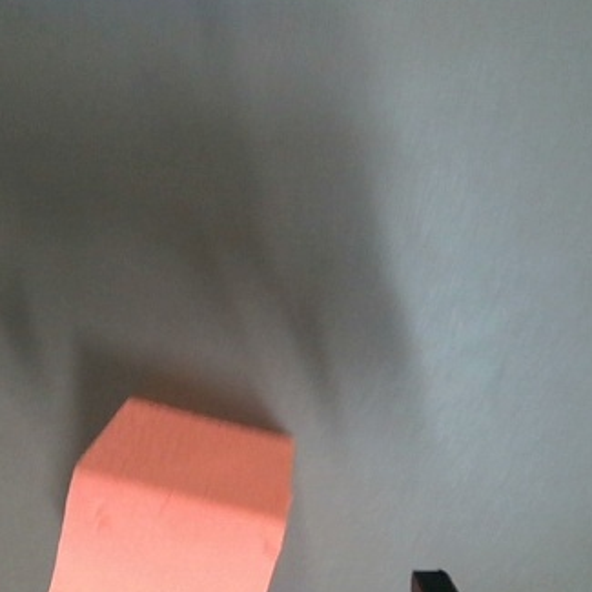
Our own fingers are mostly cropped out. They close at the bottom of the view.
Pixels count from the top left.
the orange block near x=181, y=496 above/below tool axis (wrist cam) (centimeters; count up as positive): +1.3
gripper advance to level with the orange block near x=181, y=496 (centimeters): 2.2
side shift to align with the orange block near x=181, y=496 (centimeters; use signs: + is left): +0.7
